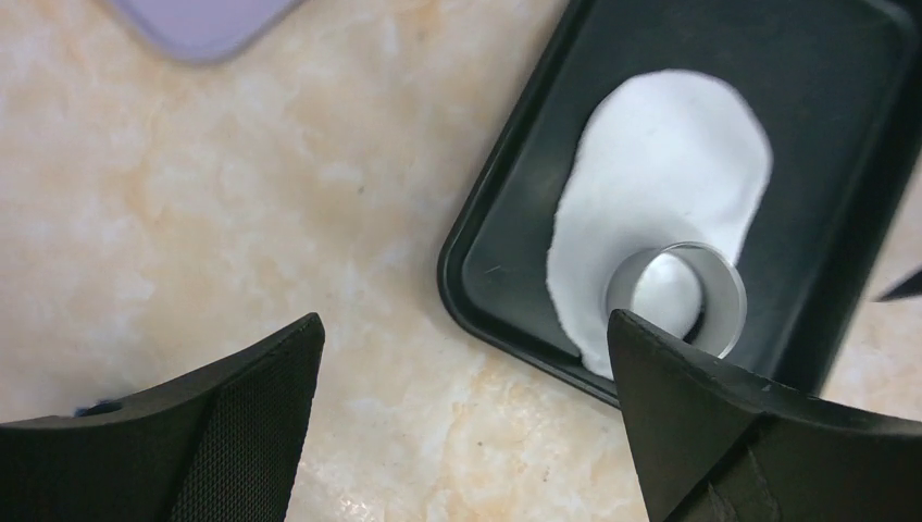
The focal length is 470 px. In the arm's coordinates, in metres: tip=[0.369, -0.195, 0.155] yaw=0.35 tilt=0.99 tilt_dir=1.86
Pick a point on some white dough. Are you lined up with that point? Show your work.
White dough: at (667, 184)
Spot straight below the gripper: (451, 319)
Offset right in the image ≈ 0.135 m
Offset up in the image ≈ 0.083 m
Image right, in the arm's axes = (cos(yaw), sin(yaw)) = (cos(0.35), sin(0.35)) = (0.939, 0.343)
Image up, in the arm's axes = (-sin(yaw), cos(yaw)) = (-0.343, 0.939)
Move = offset right × image right + offset up × image up = 0.135 × (0.939, 0.343) + 0.083 × (-0.343, 0.939) = (0.098, 0.124) m
Target = tip + move = (0.369, -0.195) + (0.098, 0.124) = (0.467, -0.071) m
Distance to move = √(0.098² + 0.124²) = 0.158 m
Lined up (within 0.02 m)? 0.158 ≥ 0.02, so no
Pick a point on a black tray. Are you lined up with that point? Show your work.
Black tray: at (818, 57)
Spot straight below the gripper: (451, 319)
Offset right in the image ≈ 0.248 m
Offset up in the image ≈ 0.176 m
Image right, in the arm's axes = (cos(yaw), sin(yaw)) = (cos(0.35), sin(0.35)) = (0.939, 0.343)
Image up, in the arm's axes = (-sin(yaw), cos(yaw)) = (-0.343, 0.939)
Move = offset right × image right + offset up × image up = 0.248 × (0.939, 0.343) + 0.176 × (-0.343, 0.939) = (0.173, 0.250) m
Target = tip + move = (0.369, -0.195) + (0.173, 0.250) = (0.542, 0.055) m
Distance to move = √(0.173² + 0.250²) = 0.304 m
Lined up (within 0.02 m)? 0.304 ≥ 0.02, so no
